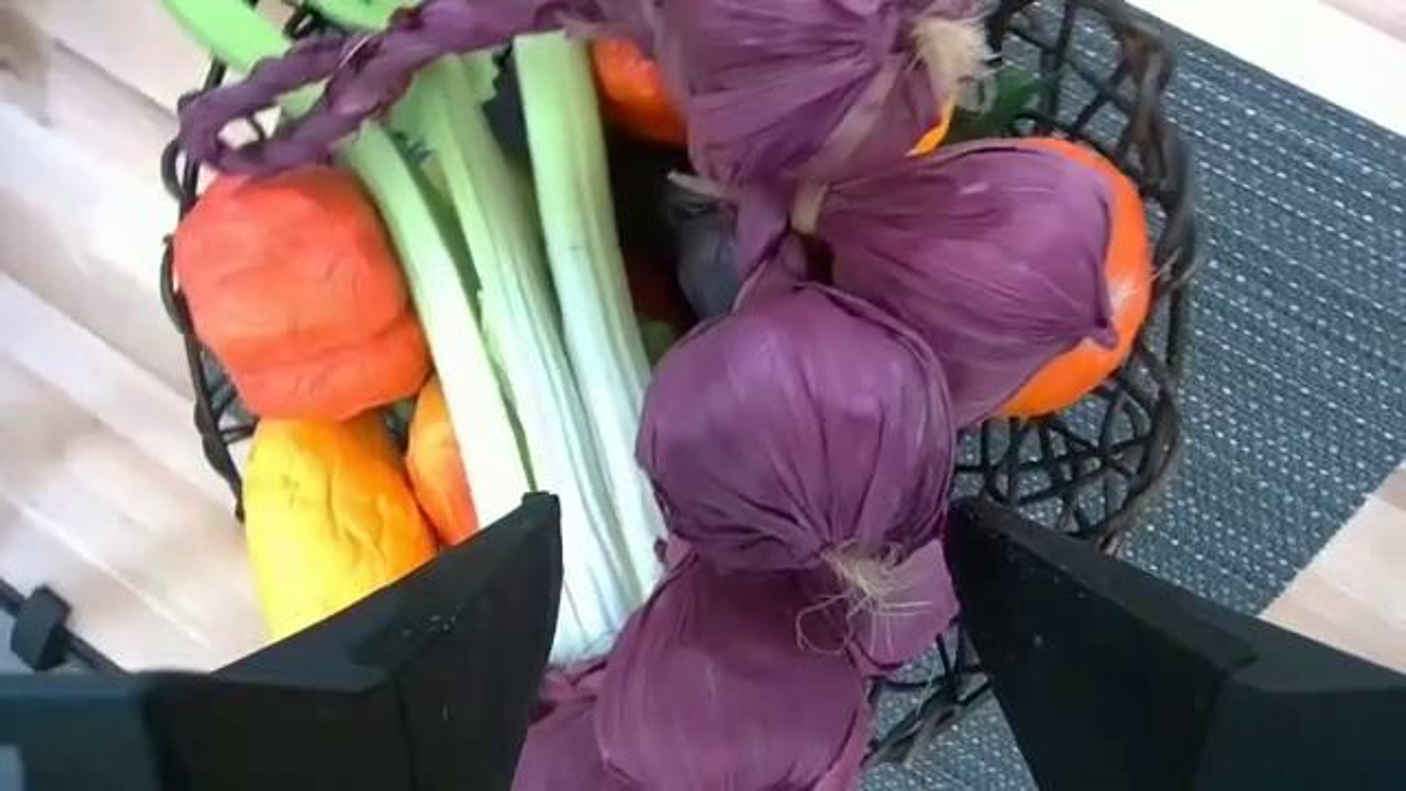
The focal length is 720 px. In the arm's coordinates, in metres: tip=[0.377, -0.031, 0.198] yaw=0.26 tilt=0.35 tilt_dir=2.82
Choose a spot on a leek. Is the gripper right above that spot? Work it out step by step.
Leek: at (508, 286)
Where the gripper would land: (768, 521)
Error right in the image ~ -0.085 m
Error up in the image ~ 0.034 m
Image right, in the arm's axes = (cos(yaw), sin(yaw)) = (cos(0.26), sin(0.26)) = (0.966, 0.257)
Image up, in the arm's axes = (-sin(yaw), cos(yaw)) = (-0.257, 0.966)
Move = error right * image right + error up * image up = -0.085 * (0.966, 0.257) + 0.034 * (-0.257, 0.966) = (-0.091, 0.011) m
Target = tip + move = (0.377, -0.031) + (-0.091, 0.011) = (0.286, -0.020) m
Distance to move = sqrt((-0.091)**2 + 0.011**2) = 0.092 m
Lined up (within 0.02 m)? 0.092 >= 0.02, so no
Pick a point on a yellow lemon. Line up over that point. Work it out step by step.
Yellow lemon: at (330, 517)
Where the gripper would land: (768, 521)
Error right in the image ~ -0.150 m
Error up in the image ~ -0.036 m
Image right, in the arm's axes = (cos(yaw), sin(yaw)) = (cos(0.26), sin(0.26)) = (0.966, 0.257)
Image up, in the arm's axes = (-sin(yaw), cos(yaw)) = (-0.257, 0.966)
Move = error right * image right + error up * image up = -0.150 * (0.966, 0.257) + (-0.036) * (-0.257, 0.966) = (-0.136, -0.073) m
Target = tip + move = (0.377, -0.031) + (-0.136, -0.073) = (0.241, -0.104) m
Distance to move = sqrt((-0.136)**2 + (-0.073)**2) = 0.154 m
Lined up before the move (within 0.02 m)? 0.154 >= 0.02, so no
